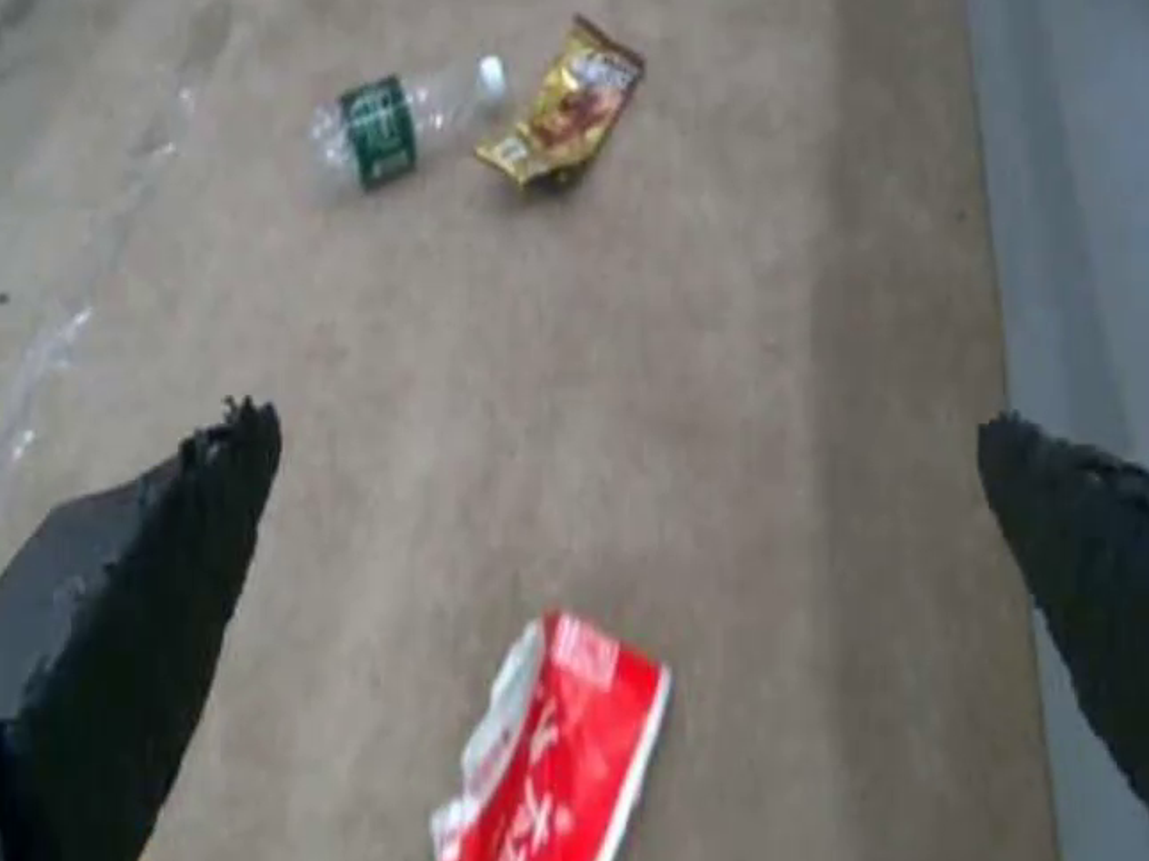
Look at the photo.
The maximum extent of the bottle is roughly seven inches.
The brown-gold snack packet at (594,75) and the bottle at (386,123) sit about eight inches from each other.
